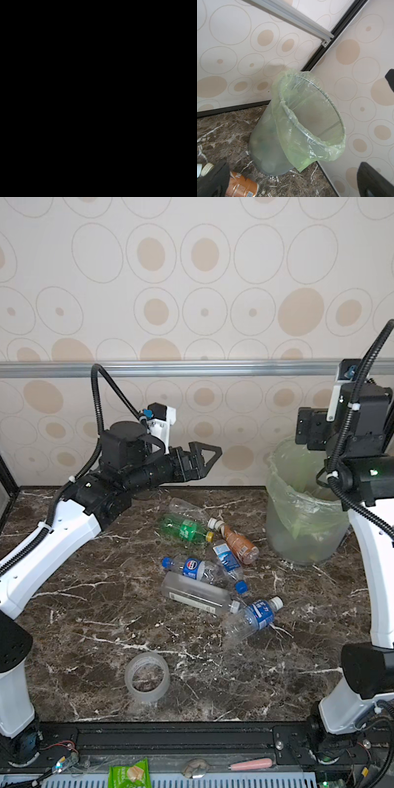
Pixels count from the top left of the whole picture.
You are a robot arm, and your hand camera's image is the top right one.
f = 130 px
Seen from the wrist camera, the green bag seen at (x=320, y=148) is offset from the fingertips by 6.4cm right.
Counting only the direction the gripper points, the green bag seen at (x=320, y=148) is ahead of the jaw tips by 15.0cm.
